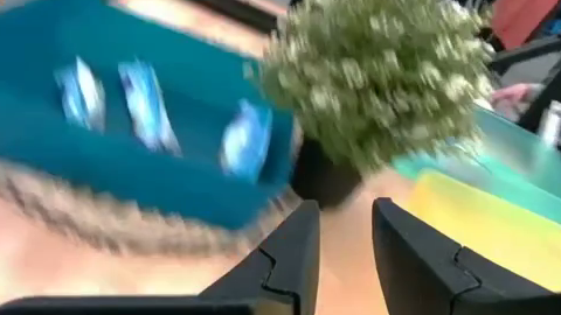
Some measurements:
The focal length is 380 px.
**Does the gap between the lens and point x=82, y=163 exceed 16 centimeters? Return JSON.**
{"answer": true}

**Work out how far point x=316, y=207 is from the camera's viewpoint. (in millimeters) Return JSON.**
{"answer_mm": 100}

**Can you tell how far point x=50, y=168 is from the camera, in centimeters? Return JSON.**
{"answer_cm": 28.4}

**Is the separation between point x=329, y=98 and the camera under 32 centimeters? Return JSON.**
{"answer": true}

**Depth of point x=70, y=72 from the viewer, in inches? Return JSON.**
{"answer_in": 13.6}

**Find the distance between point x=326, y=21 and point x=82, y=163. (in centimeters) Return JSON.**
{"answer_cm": 19.8}

